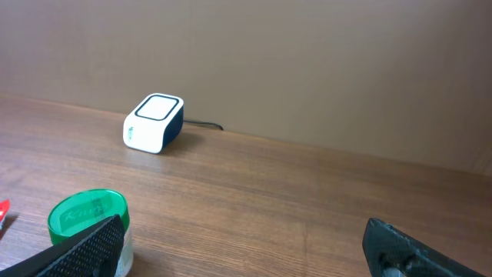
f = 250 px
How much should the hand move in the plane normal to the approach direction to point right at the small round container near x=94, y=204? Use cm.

The sideways and vertical offset from the gripper's axis to the small round container near x=94, y=204 is 14.3 centimeters to the left and 8.5 centimeters down.

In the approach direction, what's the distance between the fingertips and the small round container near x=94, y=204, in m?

0.116 meters forward.

